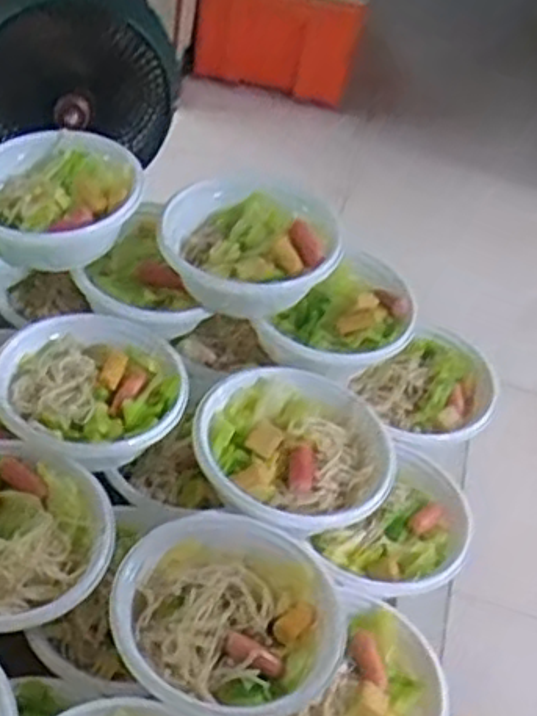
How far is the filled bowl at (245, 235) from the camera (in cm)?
82.1
